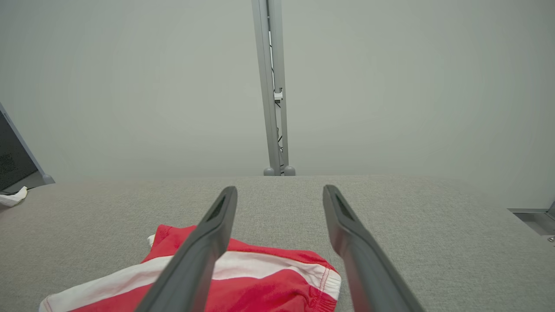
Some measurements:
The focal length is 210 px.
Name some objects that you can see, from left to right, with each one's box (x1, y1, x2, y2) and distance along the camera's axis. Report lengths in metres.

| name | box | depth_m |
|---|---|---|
| red and white striped shirt | [39, 225, 341, 312] | 0.189 |
| gray metal post | [252, 0, 281, 176] | 0.553 |
| gray metal post | [268, 0, 295, 176] | 0.549 |

